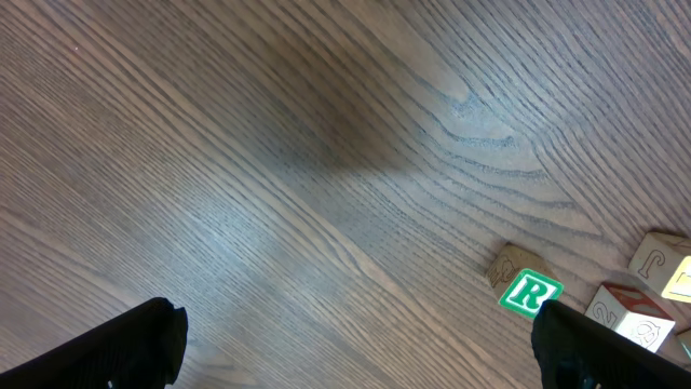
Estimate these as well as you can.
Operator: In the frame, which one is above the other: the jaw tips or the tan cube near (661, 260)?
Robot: The tan cube near (661, 260) appears above the jaw tips in the frame.
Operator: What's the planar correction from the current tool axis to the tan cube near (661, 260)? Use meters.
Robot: You'd move 0.192 m to the right and 0.056 m down.
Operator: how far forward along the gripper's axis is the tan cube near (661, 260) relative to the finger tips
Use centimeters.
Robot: Something like 10.2 cm.
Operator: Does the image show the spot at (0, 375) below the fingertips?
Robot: Yes.
